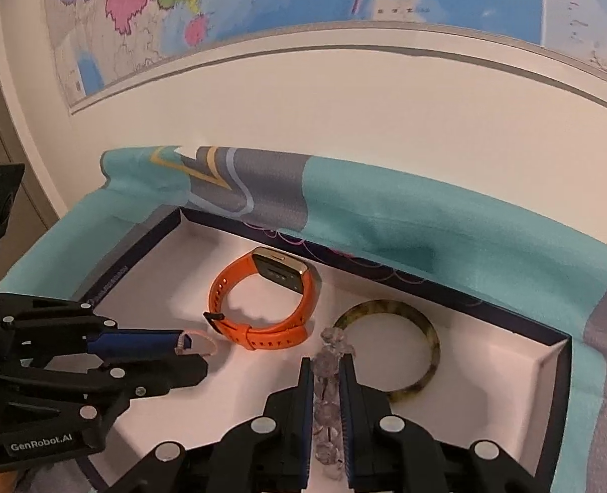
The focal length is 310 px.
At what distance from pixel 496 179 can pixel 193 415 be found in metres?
0.243

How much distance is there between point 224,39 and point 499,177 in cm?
25.1

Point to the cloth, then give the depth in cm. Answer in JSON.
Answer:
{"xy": [472, 255], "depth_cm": 19.6}

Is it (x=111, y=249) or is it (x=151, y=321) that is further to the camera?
(x=111, y=249)

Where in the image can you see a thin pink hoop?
[202, 339]

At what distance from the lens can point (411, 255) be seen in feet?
0.742

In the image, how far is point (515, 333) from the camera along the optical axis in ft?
0.434

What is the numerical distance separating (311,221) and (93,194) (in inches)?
15.51

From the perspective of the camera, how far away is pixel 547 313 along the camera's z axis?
6.61 inches

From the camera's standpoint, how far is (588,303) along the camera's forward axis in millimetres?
149

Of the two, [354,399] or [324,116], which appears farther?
[324,116]

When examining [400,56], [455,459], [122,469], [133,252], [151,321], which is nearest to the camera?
[455,459]

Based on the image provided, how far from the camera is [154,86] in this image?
0.311m

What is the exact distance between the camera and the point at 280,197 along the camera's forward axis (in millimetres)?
279

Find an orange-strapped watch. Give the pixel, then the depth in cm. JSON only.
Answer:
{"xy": [271, 332], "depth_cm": 16.1}

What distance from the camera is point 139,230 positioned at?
29.4cm

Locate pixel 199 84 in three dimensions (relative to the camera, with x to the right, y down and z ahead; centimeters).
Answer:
(-10.9, -17.1, 27.5)

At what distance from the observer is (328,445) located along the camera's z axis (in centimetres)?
11.9

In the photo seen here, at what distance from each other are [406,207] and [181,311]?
6.97 inches

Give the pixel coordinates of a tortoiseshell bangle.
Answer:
[432,345]

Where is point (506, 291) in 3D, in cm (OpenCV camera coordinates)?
(14.8, 2.8, 18.8)

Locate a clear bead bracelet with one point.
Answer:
[330,395]
